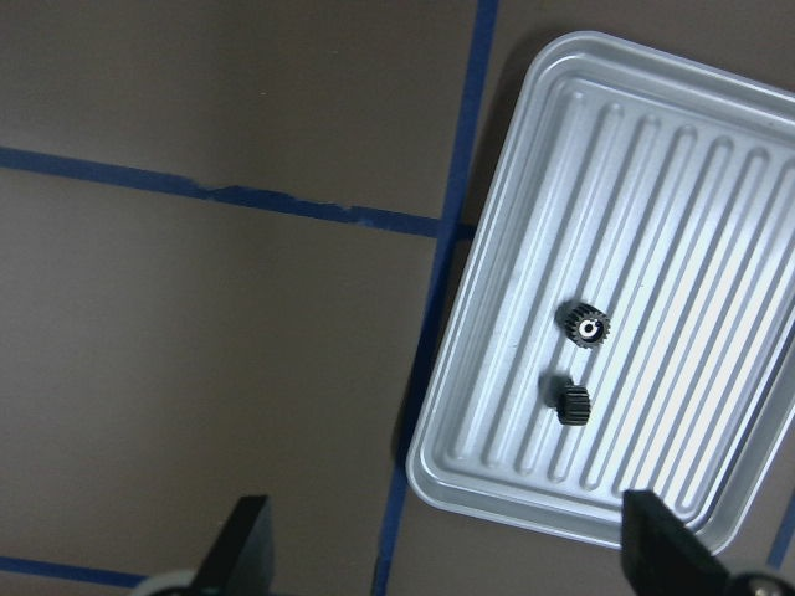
The way the small black toothed bearing gear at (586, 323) must go, vertically in the frame, to land at the ribbed metal tray at (641, 198) is up.
Direction to move the gripper sideways, toward the ribbed metal tray at (641, 198): right.
Direction to move the gripper sideways, away from the small black toothed bearing gear: left.
